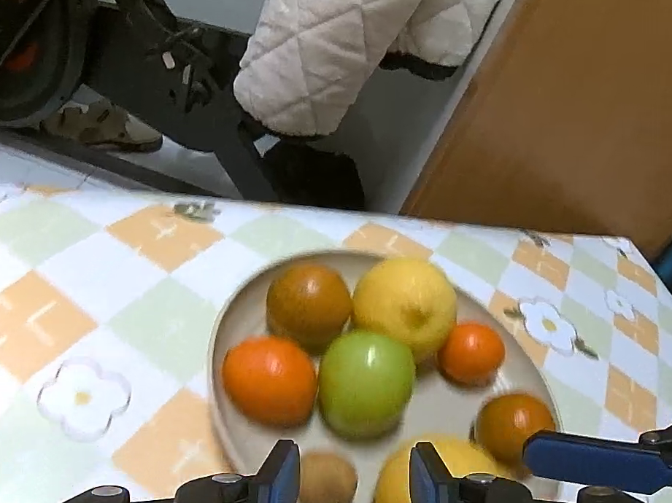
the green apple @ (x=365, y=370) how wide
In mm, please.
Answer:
about 43 mm
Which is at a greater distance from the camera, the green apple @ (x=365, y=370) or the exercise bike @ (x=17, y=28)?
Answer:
the exercise bike
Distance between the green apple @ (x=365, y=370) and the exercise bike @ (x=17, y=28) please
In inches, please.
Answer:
about 39.8 in
